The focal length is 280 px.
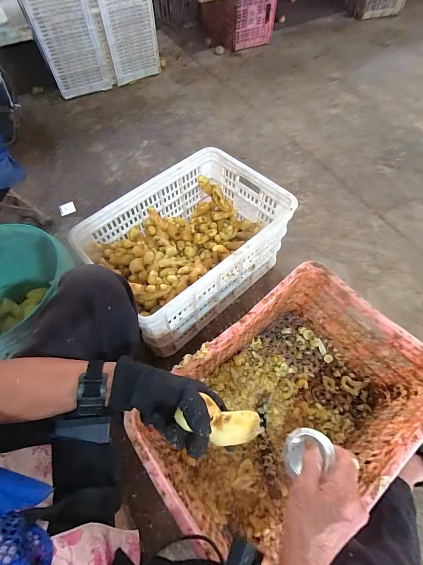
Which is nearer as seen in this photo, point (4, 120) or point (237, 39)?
point (4, 120)

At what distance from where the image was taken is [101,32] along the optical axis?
4.458ft

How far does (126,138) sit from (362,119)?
113.2 cm

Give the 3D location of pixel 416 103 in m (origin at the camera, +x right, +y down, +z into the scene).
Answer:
(0.980, -0.861, 1.347)

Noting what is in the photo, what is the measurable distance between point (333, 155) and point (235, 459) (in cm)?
118.3

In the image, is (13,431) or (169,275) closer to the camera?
(13,431)

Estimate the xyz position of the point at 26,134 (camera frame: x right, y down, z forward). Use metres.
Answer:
(-0.935, -0.748, 1.330)

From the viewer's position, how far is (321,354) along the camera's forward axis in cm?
81.4

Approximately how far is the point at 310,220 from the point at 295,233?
8.9 cm

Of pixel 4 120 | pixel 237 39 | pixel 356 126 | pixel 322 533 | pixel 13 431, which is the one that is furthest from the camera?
pixel 237 39

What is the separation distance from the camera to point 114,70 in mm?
1509

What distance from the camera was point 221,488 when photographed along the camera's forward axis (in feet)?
2.183

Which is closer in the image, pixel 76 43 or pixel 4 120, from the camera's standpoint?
pixel 4 120

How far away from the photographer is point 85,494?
366 mm

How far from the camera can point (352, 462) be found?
0.345 meters

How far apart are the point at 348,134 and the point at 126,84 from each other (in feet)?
4.169

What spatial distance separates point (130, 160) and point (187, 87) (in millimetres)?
704

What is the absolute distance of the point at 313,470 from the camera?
0.349m

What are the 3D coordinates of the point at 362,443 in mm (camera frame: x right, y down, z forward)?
(307, 326, 619)

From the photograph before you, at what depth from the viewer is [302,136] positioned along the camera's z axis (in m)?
1.277

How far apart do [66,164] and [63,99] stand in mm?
619

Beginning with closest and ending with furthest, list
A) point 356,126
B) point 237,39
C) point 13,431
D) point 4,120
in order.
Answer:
point 13,431 → point 4,120 → point 356,126 → point 237,39

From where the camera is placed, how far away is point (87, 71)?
1430 millimetres
